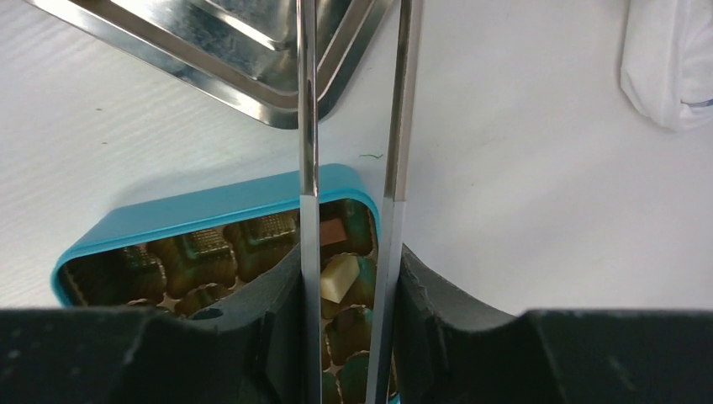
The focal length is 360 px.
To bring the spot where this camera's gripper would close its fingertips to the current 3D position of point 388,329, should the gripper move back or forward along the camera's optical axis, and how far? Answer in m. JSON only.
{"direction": "back", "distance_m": 0.044}

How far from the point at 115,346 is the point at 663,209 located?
419 mm

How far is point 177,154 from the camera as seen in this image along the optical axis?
0.770 feet

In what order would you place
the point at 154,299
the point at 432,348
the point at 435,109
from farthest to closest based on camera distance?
the point at 435,109, the point at 154,299, the point at 432,348

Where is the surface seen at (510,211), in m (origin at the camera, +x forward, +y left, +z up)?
(0.297, -0.128, -0.007)

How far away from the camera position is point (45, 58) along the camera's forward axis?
20.3 centimetres

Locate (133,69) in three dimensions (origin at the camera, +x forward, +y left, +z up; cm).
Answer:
(21.2, 13.0, 7.9)

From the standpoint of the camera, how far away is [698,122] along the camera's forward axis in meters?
0.275

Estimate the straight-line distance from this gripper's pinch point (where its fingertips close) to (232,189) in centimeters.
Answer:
12.0

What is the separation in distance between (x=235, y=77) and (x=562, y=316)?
22.6 centimetres

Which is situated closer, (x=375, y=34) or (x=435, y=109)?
(x=375, y=34)

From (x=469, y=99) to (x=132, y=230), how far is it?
0.229 m

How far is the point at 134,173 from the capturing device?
0.234 metres

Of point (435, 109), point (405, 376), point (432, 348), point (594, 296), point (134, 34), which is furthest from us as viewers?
point (594, 296)

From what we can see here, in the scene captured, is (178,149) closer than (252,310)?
No

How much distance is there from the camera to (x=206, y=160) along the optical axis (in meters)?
0.239

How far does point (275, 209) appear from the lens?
201mm

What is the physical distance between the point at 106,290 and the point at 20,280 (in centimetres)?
8.4

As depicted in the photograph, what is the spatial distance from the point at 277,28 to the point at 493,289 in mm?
273

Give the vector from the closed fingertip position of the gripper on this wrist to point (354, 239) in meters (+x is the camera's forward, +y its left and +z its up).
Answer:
(0.084, -0.001, -0.006)

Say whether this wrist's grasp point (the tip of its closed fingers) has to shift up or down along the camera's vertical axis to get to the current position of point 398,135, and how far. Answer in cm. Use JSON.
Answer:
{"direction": "up", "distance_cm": 3.6}

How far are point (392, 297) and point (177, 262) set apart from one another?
0.179 m

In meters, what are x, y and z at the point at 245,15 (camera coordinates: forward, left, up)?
(0.211, 0.064, 0.110)

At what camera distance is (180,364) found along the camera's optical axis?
0.040 m

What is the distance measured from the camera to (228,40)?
0.215 meters

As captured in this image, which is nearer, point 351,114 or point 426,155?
point 351,114

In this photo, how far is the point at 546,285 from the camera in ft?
1.098
